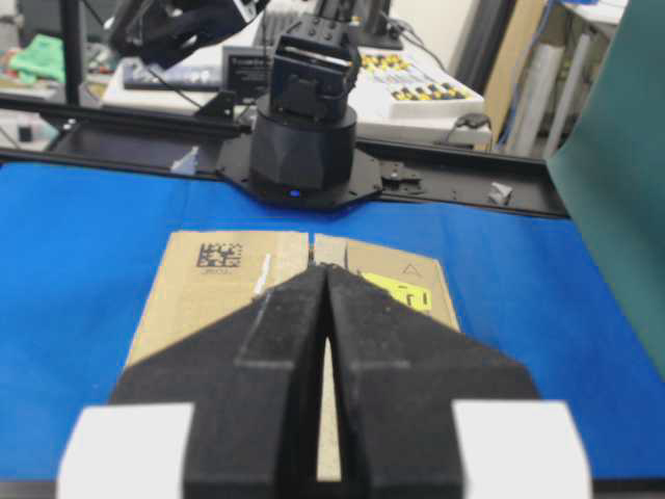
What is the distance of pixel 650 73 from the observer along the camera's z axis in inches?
27.98

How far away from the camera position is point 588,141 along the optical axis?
0.847 m

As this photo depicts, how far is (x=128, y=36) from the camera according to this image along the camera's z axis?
63.7 centimetres

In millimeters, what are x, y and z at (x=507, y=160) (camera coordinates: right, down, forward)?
(256, -139, 961)

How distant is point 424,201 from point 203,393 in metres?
0.774

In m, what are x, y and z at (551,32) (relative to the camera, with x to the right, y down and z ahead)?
(0.890, -0.898, 2.690)

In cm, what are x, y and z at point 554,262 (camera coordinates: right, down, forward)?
(25.3, 0.5, 75.5)

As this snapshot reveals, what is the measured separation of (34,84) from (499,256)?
2406 millimetres

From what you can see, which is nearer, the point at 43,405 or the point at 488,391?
the point at 488,391

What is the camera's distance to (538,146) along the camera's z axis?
114.79 inches

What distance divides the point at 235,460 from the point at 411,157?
906 millimetres

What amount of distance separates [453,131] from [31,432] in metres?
0.914

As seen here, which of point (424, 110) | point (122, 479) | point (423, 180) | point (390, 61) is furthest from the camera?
point (390, 61)

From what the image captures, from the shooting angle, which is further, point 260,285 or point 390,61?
point 390,61

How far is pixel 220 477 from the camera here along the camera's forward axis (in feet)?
0.255

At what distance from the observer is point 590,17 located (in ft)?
7.164

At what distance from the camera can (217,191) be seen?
2.598 feet

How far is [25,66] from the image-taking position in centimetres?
266.4

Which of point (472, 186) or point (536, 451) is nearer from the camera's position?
point (536, 451)

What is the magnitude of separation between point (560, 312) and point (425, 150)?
36.0 cm

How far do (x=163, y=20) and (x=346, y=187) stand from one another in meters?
0.283

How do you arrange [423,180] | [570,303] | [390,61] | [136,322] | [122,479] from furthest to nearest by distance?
[390,61]
[423,180]
[570,303]
[136,322]
[122,479]

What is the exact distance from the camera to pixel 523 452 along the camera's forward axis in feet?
0.260
